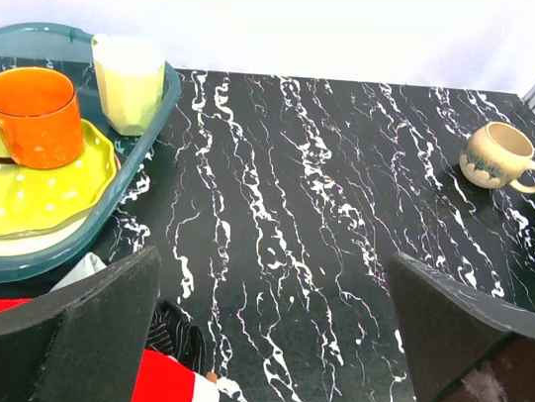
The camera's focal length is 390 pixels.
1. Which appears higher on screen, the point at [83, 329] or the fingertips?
the fingertips
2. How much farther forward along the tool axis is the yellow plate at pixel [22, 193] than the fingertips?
about 0.207 m
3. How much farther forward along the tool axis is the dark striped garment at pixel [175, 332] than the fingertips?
about 0.051 m
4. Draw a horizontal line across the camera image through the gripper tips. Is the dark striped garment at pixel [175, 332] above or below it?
below
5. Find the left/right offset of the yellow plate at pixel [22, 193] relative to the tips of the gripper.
left: 0.287 m
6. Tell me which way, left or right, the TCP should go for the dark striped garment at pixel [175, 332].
left
